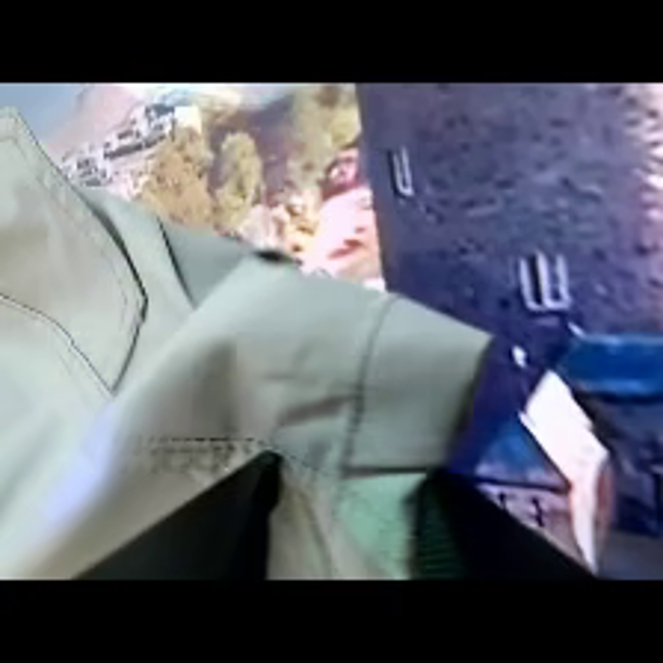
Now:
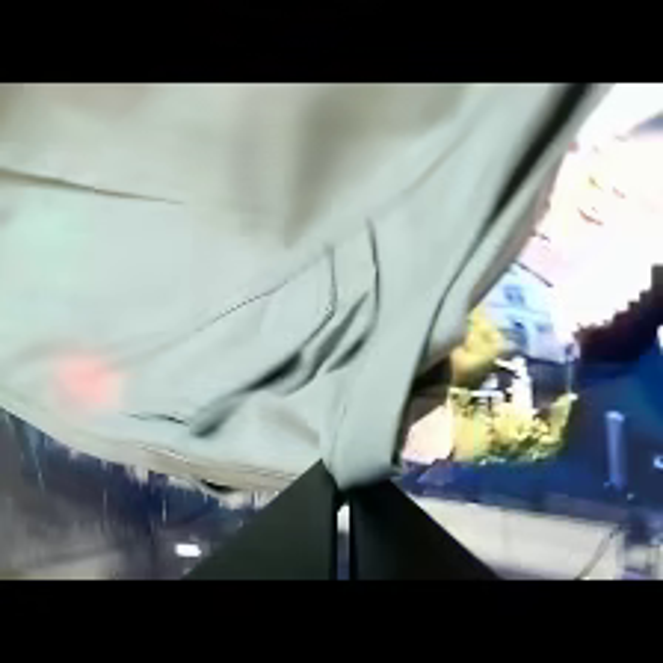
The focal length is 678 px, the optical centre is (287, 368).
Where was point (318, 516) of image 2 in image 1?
on the gripper
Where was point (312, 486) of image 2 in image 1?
on the gripper
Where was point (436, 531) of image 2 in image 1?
on the gripper
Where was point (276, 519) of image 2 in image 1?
on the gripper
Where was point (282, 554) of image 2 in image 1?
on the gripper
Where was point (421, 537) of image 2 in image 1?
on the gripper
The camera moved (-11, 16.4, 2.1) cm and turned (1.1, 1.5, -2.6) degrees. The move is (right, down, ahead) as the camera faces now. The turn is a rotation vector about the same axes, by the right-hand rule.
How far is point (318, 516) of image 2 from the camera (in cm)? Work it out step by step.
In image 1: it moves with the camera, so can't triangulate
Estimated depth ≈ 12.6 cm
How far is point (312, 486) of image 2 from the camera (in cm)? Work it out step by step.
In image 1: it moves with the camera, so can't triangulate
Estimated depth ≈ 14.1 cm
